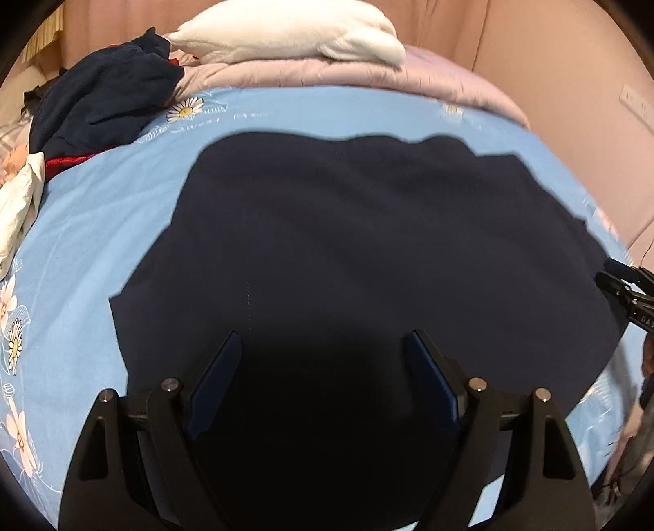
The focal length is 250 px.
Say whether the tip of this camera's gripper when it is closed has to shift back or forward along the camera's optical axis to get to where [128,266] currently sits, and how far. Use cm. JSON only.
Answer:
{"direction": "forward", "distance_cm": 4.0}

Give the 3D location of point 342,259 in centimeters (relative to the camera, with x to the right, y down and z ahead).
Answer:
(0.9, -0.6, 13.6)

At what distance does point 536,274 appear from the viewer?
147 millimetres

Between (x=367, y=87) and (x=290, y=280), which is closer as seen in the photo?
(x=290, y=280)

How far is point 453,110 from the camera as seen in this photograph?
1.443 ft

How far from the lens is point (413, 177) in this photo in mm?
177

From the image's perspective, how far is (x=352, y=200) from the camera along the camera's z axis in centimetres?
15.9

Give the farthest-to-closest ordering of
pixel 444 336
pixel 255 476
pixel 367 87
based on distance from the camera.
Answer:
pixel 367 87 → pixel 444 336 → pixel 255 476

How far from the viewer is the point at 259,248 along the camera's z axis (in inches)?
5.39

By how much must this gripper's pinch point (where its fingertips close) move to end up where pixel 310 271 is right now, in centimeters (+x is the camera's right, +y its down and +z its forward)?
(-0.8, -3.4, 0.1)

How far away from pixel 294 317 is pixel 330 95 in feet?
1.475

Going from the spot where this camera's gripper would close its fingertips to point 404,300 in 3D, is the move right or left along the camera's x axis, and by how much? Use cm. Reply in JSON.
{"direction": "right", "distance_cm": 4.2}

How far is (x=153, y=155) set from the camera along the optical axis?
26.5 centimetres

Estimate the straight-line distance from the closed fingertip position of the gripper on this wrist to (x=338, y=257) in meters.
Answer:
0.043

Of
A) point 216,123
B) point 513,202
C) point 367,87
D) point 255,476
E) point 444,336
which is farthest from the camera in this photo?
point 367,87

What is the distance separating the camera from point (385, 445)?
9.3 centimetres

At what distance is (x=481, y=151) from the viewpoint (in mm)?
332

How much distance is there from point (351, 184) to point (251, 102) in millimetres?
336

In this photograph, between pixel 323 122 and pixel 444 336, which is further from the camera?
pixel 323 122

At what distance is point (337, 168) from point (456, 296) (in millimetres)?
117

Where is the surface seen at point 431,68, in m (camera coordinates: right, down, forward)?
(0.289, -0.548, 0.474)

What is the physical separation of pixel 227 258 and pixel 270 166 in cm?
7.6

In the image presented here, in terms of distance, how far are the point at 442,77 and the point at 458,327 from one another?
0.633 m

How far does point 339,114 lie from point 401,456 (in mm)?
418

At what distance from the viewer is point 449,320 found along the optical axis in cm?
12.4

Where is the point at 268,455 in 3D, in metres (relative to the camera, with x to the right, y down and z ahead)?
(-0.026, 0.084, 0.090)

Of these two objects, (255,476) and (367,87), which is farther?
(367,87)
